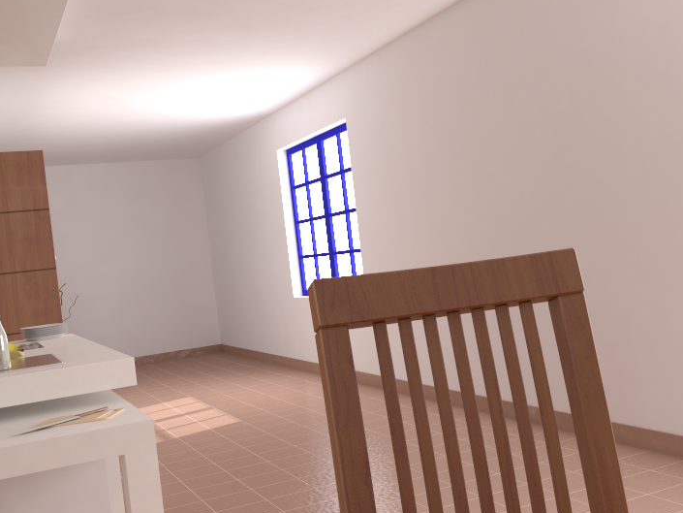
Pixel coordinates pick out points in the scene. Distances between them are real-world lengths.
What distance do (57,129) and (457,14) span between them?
441 centimetres

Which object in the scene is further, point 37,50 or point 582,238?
point 37,50

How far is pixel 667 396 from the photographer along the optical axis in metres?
3.82

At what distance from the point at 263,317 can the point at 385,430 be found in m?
4.35

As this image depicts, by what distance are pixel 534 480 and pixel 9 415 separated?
8.52 feet

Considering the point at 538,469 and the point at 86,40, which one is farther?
the point at 86,40

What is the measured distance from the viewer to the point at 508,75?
4712 mm

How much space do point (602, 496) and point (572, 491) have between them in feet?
8.82

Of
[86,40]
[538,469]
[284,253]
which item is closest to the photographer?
[538,469]

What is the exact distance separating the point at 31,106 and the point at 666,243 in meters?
5.12

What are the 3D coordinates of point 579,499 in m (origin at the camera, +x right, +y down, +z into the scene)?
(0.95, 0.97, 3.38)

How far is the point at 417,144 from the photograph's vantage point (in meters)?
5.77

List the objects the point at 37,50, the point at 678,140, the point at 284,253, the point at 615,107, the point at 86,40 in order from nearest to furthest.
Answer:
the point at 678,140 → the point at 615,107 → the point at 37,50 → the point at 86,40 → the point at 284,253

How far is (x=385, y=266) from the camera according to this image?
6429 mm

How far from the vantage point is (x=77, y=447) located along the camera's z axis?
2603 millimetres

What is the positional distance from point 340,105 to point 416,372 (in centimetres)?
604

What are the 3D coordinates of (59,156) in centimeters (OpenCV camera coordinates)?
(-312, -111, 977)

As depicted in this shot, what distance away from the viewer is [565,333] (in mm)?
1021

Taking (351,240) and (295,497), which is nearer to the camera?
(295,497)

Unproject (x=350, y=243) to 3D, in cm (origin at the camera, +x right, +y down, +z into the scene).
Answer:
(8, -11, 724)

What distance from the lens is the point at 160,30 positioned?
16.8 ft

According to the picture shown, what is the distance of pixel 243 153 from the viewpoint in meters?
9.39

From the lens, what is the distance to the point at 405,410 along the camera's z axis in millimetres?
5678
